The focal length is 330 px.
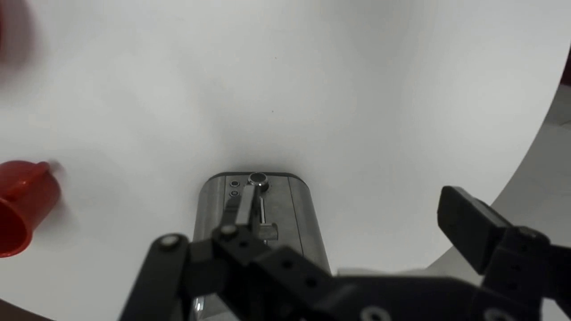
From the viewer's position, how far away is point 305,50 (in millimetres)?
373

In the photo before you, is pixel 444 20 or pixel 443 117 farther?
pixel 443 117

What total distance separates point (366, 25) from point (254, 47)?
0.418 feet

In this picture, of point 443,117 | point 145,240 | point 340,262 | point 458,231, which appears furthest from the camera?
point 340,262

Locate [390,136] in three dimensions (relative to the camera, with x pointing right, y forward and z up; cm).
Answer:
(13.7, 43.5, 3.4)

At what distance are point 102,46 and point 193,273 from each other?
1.103ft

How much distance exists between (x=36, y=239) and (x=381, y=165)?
1.622ft

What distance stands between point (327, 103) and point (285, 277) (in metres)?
0.337

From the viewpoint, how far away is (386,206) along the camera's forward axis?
19.26 inches

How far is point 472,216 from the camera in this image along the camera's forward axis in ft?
0.440

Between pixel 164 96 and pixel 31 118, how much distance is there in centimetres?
15.6

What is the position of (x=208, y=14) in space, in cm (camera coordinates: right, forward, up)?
(-8.2, 34.6, 15.6)

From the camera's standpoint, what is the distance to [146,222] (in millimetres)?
463

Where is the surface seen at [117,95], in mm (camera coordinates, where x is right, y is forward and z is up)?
(-195, 376, 76)

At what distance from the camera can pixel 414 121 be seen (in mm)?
430

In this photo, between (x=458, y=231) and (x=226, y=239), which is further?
(x=458, y=231)

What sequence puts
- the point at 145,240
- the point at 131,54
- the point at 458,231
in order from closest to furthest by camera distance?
1. the point at 458,231
2. the point at 131,54
3. the point at 145,240

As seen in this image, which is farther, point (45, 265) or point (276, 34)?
point (45, 265)

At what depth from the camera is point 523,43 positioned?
1.307 ft

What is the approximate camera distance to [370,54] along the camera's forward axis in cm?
38.3

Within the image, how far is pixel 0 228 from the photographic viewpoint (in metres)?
0.387

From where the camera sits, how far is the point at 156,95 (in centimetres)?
37.9

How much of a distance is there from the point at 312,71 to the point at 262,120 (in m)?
0.084
